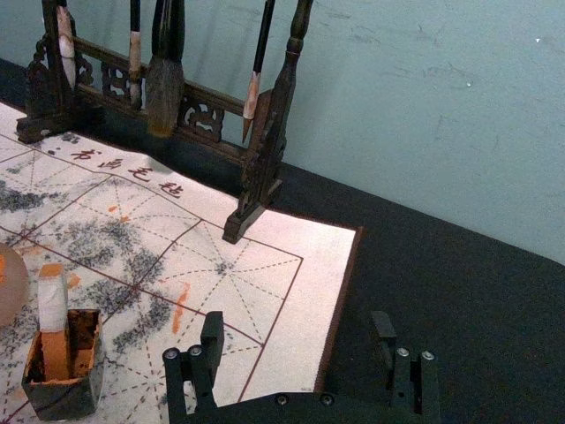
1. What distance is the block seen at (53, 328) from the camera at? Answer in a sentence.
The camera is separated from the block seen at (53, 328) by 0.16 m.
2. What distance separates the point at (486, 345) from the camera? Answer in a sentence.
The depth at the point at (486, 345) is 0.28 m.
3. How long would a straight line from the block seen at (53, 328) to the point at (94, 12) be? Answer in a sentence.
The Euclidean distance from the block seen at (53, 328) to the point at (94, 12) measures 0.44 m.
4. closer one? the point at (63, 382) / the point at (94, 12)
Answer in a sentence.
Comparing the point at (63, 382) with the point at (94, 12), the nearer to the camera is the point at (63, 382).
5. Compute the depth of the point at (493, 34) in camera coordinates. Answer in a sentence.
By my estimate, the point at (493, 34) is 0.32 m from the camera.
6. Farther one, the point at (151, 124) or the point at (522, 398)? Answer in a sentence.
Seen from the camera, of the point at (151, 124) and the point at (522, 398) the further one is the point at (151, 124).
